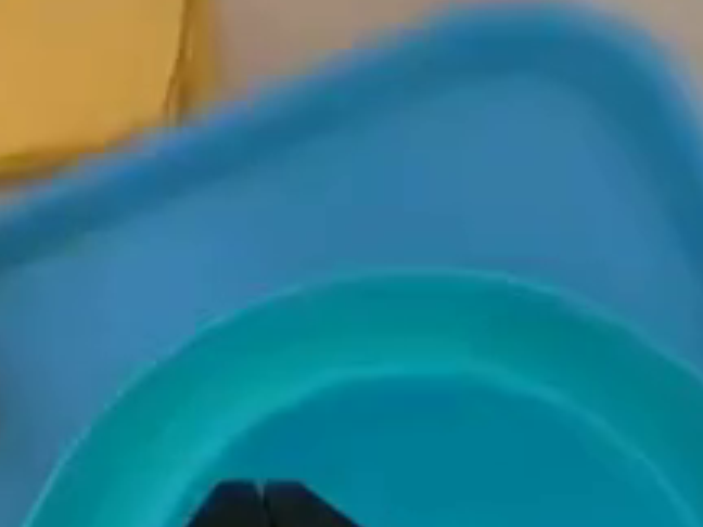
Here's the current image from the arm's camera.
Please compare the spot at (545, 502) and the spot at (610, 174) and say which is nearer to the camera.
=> The spot at (545, 502).
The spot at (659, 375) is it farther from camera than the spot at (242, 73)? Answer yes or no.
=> No.
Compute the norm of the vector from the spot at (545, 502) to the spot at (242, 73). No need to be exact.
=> 22 centimetres.
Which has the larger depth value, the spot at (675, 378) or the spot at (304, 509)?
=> The spot at (675, 378).
